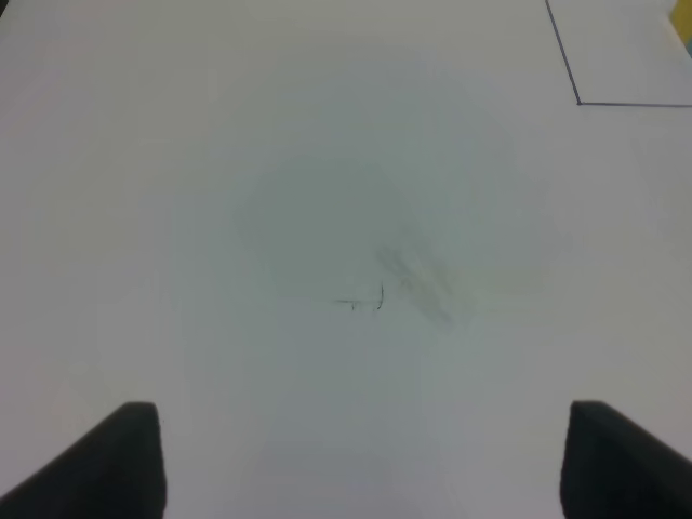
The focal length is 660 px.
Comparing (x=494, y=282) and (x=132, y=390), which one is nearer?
(x=132, y=390)

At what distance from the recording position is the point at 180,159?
1.502ft

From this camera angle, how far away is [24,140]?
0.464 m

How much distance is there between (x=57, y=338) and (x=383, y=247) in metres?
0.201

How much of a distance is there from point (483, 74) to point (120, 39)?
287 mm

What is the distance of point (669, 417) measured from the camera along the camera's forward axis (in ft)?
1.194

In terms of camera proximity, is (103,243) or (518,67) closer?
(103,243)

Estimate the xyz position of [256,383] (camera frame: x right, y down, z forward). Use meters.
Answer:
(-0.049, 0.071, 0.368)

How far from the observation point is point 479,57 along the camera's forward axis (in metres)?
0.525

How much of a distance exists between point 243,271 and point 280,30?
23.2cm

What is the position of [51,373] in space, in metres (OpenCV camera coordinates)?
(-0.163, 0.065, 0.368)

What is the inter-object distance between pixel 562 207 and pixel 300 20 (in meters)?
0.265

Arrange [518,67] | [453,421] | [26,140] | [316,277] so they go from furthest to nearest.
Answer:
[518,67]
[26,140]
[316,277]
[453,421]

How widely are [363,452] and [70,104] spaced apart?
329 millimetres

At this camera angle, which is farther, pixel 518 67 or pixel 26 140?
pixel 518 67

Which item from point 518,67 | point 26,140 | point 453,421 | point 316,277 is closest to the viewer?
point 453,421

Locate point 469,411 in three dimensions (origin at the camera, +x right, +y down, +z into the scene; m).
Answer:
(0.069, 0.085, 0.363)

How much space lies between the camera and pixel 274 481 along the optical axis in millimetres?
339

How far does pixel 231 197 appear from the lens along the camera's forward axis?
1.445 feet

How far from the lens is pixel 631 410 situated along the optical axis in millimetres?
366

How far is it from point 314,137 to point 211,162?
7.5 cm

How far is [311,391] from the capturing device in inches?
14.41

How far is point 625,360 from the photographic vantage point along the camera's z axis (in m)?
0.382
